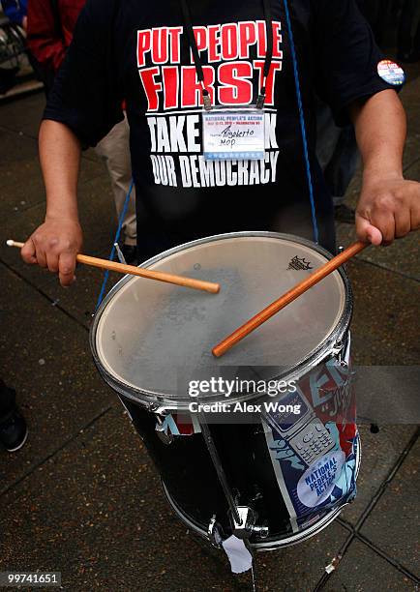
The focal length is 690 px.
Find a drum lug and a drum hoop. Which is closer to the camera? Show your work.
Drum lug: pixel (248, 524), depth ≈ 102.8 cm
Drum hoop: pixel (290, 373), depth ≈ 87.4 cm
Depths: 87.4 < 102.8
Closer to the camera: drum hoop
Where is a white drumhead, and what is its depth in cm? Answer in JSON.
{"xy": [201, 320], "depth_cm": 103.6}
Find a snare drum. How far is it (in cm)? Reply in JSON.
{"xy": [282, 348], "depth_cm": 95.8}
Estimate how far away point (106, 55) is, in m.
1.075
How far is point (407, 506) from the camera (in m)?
1.268
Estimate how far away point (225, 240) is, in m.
1.095
